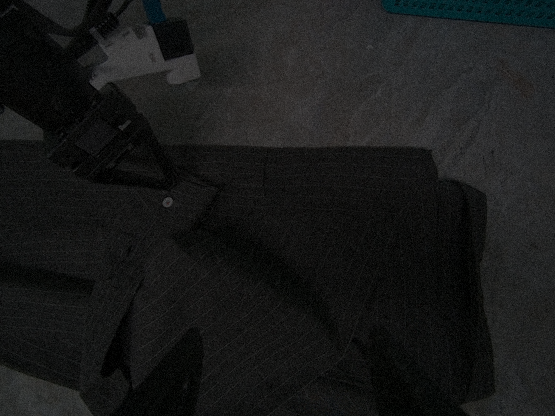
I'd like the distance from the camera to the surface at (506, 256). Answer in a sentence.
The z-distance from the camera to the surface at (506, 256) is 229 millimeters.

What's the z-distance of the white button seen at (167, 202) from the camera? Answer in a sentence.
Judging by eye, the white button seen at (167, 202) is 281 millimeters from the camera.

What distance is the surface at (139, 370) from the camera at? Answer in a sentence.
The surface at (139, 370) has a depth from the camera of 73 millimeters.

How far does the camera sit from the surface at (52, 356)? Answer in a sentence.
The surface at (52, 356) lies at roughly 267 millimeters from the camera.

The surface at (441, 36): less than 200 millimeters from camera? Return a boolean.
false

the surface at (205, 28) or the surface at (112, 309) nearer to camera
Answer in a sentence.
Between the surface at (205, 28) and the surface at (112, 309), the lens is nearest to the surface at (112, 309).

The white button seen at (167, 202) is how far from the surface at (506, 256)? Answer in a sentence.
The estimated distance from the white button seen at (167, 202) to the surface at (506, 256) is 350 millimeters.

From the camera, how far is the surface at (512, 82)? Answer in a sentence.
The depth of the surface at (512, 82) is 274 millimeters.

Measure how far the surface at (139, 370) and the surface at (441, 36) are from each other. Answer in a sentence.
The surface at (139, 370) and the surface at (441, 36) are 423 millimeters apart.

